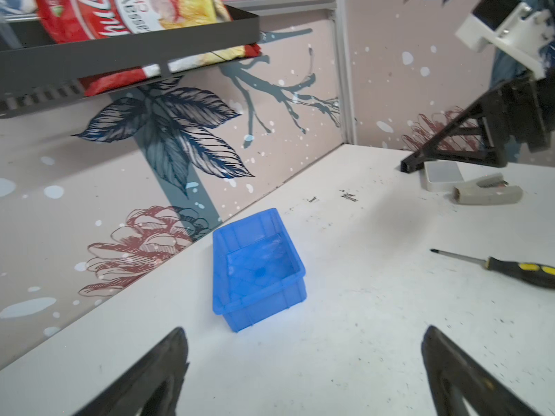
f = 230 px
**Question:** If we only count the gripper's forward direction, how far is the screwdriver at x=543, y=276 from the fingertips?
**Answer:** 0.160 metres

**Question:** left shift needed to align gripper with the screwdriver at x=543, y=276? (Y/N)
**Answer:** N

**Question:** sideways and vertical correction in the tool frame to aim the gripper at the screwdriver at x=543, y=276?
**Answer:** right 0.302 metres and down 0.120 metres

